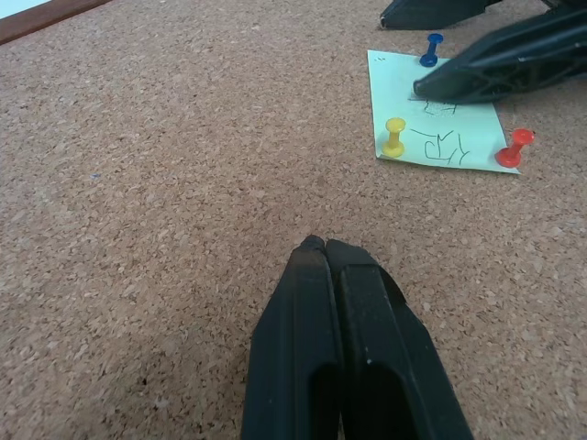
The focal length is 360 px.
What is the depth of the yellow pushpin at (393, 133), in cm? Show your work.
True size ≈ 1.4 cm
Endpoints: (392, 158), (395, 117)
Size in the image = √((395 − 392)² + (158 − 117)²) = 41 px
Depth = focal length × true size / size in the image = 360 × 1.4 / 41 = 12.3 cm
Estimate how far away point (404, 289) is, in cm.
10.1
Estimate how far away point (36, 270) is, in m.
0.10
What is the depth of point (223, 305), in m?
0.10
